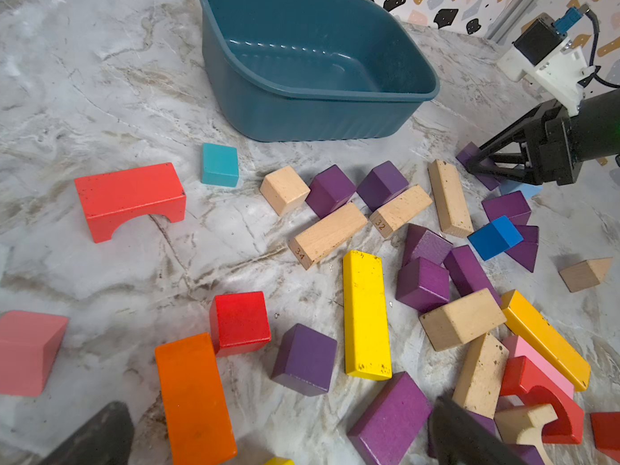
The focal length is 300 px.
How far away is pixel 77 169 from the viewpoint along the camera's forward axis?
196 mm

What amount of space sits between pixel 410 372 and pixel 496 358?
7.8 cm

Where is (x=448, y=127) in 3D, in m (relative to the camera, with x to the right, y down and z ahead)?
(0.188, -0.134, 0.436)

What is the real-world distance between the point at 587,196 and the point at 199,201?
1.913 feet

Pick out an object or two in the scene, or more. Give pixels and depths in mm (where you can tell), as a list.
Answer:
- orange block [194, 406]: 141 mm
- light blue block [525, 188]

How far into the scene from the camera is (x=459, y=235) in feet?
1.076

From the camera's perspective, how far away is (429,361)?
24.5 cm

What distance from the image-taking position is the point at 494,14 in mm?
672

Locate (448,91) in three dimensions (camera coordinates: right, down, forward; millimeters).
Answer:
(214, -205, 497)

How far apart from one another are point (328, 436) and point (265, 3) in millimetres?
365

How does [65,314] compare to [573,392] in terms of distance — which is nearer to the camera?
[65,314]

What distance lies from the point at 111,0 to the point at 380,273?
1.177ft

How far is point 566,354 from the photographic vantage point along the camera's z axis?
28.7 cm

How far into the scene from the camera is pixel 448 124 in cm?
44.0

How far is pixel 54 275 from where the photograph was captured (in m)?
0.162

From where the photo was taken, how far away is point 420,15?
23.81 inches

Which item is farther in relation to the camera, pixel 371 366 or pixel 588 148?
pixel 588 148

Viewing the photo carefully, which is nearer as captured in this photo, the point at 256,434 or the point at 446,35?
the point at 256,434
